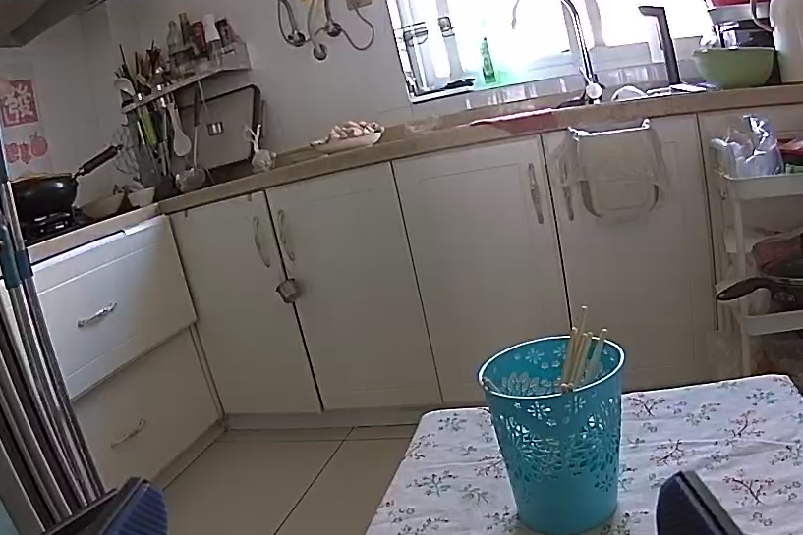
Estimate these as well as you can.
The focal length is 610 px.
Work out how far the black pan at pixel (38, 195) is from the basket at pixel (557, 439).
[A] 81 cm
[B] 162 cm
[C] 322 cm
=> B
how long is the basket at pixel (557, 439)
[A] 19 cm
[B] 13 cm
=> A
